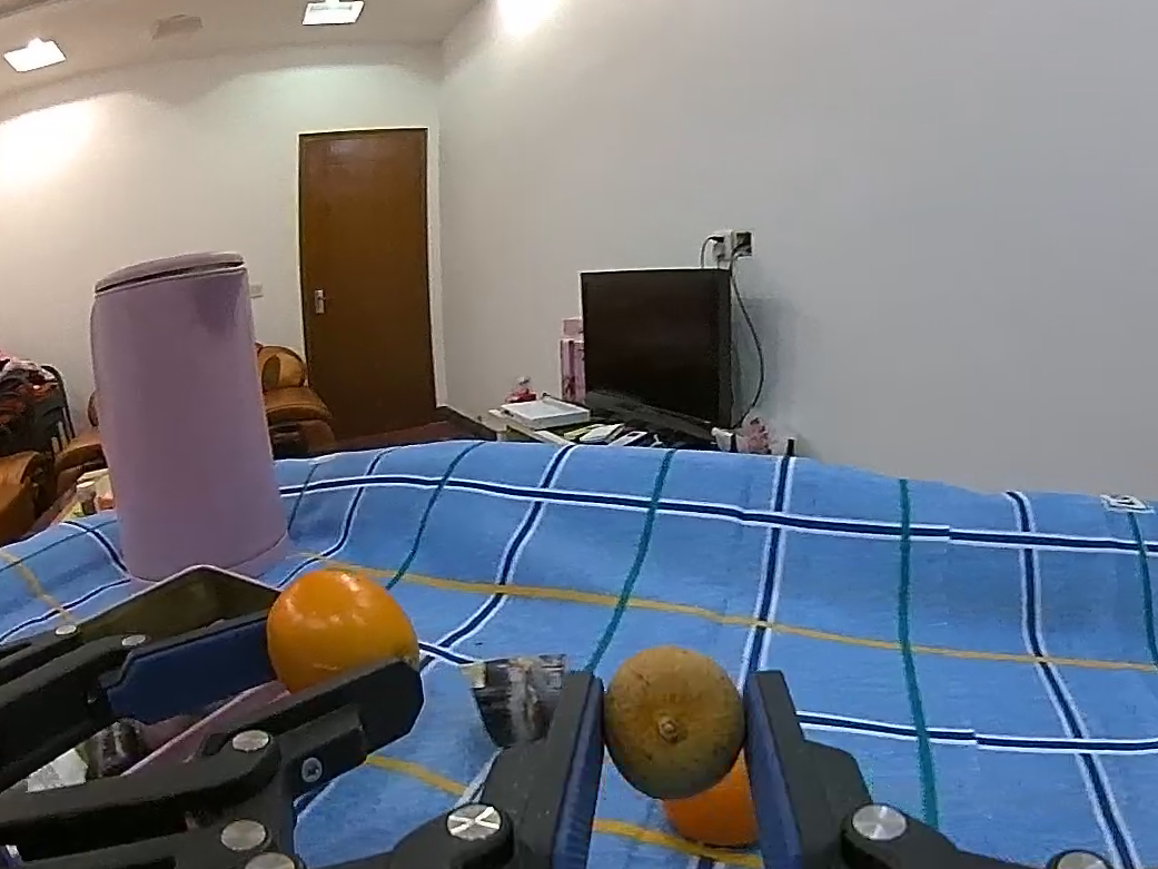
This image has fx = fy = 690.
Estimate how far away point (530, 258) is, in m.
2.994
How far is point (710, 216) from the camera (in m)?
1.943
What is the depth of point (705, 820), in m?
0.209
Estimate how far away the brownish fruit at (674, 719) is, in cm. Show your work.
Physical span ≈ 2.6 cm
Opposite edges: (674, 647), (674, 799)
Span in pixels = 799 − 647 = 152 px
Depth = focal length × physical span ÷ span in pixels = 690 × 2.6 ÷ 152 = 11.8 cm
